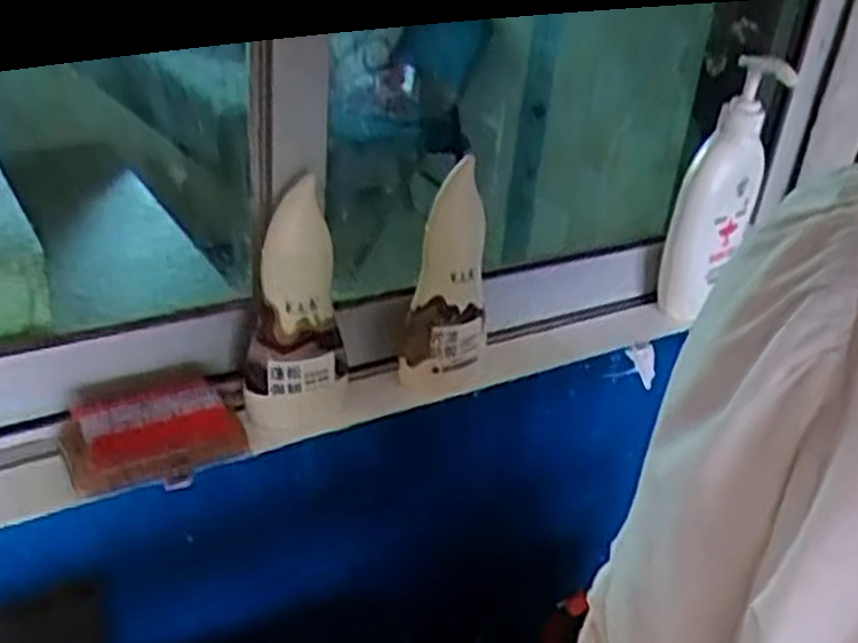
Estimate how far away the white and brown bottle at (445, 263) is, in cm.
66.4
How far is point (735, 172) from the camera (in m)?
0.757
